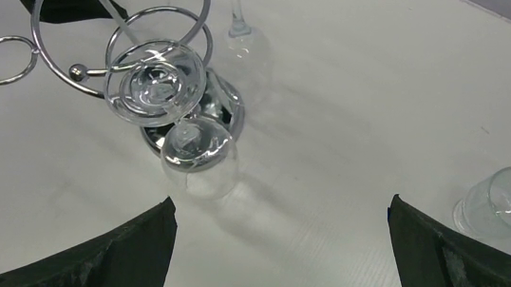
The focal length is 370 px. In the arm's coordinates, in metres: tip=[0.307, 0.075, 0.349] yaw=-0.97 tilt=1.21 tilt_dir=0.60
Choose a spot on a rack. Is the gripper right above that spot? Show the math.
Rack: pixel (115, 18)
Where the gripper would land: (298, 267)
Gap right in the picture: about -0.176 m
Gap up in the picture: about 0.228 m
Picture right, in the arm's axes = (cos(yaw), sin(yaw)) = (cos(-0.97), sin(-0.97)) = (0.565, -0.825)
Picture up, in the arm's axes = (-sin(yaw), cos(yaw)) = (0.825, 0.565)
Move = gap right * picture right + gap up * picture up = -0.176 * (0.565, -0.825) + 0.228 * (0.825, 0.565) = (0.089, 0.274) m
Target = tip + move = (0.307, 0.075) + (0.089, 0.274) = (0.396, 0.349) m
Length of the move = sqrt(0.089^2 + 0.274^2) = 0.288 m
Lined up (within 0.02 m)? 0.288 >= 0.02, so no
